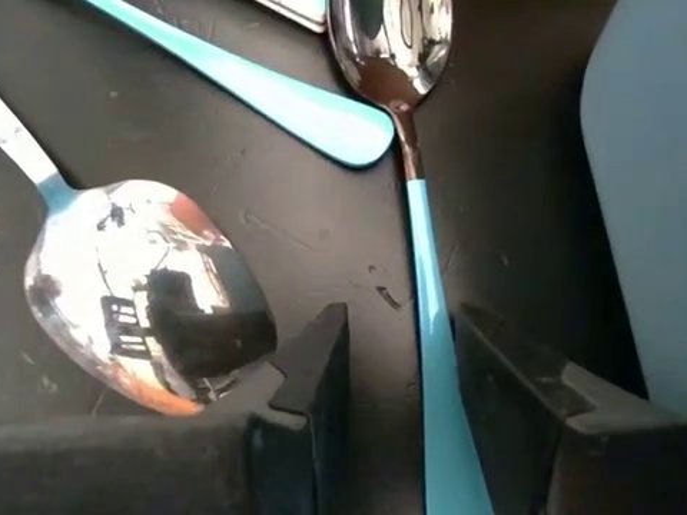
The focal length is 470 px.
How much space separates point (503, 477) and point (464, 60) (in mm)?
107

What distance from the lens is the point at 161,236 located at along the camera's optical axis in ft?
0.36

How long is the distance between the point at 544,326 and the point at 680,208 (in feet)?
0.13

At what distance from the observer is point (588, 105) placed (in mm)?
115

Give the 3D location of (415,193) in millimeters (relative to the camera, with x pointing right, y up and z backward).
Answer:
(18, 16, -115)

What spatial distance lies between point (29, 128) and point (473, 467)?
13.7 centimetres

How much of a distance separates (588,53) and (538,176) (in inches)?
1.72

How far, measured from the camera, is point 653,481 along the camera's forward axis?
45 millimetres

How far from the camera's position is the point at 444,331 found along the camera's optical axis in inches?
4.32

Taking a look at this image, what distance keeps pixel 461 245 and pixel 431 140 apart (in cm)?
2.9

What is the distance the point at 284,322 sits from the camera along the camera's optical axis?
0.11 metres

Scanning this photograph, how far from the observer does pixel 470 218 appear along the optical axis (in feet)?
0.39

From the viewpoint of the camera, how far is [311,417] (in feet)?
0.20

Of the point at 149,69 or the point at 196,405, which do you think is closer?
the point at 196,405

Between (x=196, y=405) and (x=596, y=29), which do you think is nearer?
(x=196, y=405)

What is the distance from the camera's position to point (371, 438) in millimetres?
106

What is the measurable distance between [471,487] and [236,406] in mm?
67

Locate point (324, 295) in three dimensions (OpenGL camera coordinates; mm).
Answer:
(-5, -9, -113)

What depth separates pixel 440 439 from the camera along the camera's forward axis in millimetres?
105

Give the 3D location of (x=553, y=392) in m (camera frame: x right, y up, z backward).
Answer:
(0.030, -0.019, -0.066)
